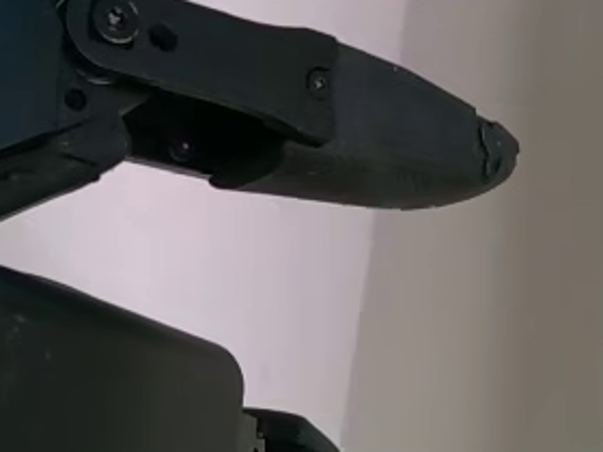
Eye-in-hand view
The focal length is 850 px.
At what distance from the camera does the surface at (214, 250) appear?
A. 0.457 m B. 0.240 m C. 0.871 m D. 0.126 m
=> A
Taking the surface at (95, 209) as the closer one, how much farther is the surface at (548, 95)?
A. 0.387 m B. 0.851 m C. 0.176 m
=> B
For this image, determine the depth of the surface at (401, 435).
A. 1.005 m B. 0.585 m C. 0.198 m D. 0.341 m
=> A
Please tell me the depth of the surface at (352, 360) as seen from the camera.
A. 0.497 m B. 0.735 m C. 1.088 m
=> B
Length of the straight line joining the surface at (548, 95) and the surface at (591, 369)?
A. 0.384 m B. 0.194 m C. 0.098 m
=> A
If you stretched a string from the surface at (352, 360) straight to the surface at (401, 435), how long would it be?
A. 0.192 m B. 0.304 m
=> B
